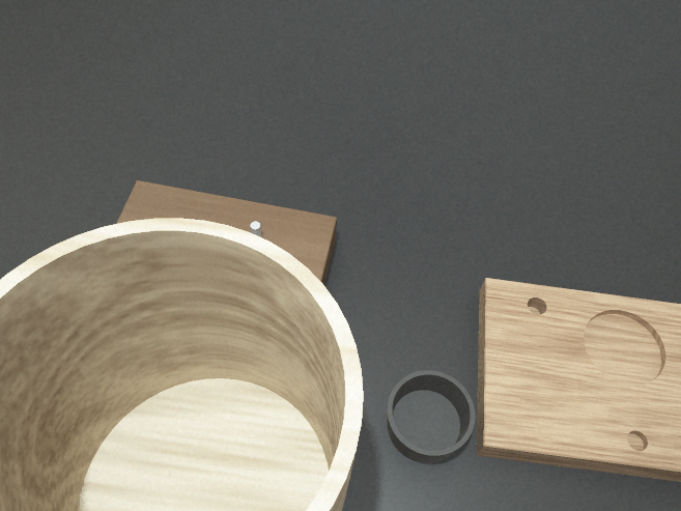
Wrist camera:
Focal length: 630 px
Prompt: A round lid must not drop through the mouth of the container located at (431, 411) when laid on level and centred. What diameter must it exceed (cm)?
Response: 3.0 centimetres

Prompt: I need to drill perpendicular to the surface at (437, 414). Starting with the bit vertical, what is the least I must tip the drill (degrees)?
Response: 0 degrees

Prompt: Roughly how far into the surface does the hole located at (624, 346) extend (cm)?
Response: 0.4 centimetres

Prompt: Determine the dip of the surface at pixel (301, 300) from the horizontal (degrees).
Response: 90 degrees

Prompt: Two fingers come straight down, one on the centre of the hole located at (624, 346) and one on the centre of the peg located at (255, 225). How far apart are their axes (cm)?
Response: 16.5 centimetres

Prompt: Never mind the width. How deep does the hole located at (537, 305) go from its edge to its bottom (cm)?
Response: 0.8 centimetres

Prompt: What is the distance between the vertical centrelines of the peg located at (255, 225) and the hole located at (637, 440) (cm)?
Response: 17.7 centimetres

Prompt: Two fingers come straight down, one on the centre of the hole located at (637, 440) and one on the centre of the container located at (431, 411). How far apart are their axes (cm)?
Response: 8.2 centimetres

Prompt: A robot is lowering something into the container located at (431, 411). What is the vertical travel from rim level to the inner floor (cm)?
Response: 1.3 centimetres

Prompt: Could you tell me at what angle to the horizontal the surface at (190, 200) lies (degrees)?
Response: 0 degrees

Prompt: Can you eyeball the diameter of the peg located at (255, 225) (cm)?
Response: 0.4 centimetres

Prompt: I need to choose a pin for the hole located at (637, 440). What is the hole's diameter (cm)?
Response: 0.8 centimetres

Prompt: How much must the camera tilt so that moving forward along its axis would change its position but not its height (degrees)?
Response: 56 degrees

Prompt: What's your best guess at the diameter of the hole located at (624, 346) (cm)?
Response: 3.5 centimetres

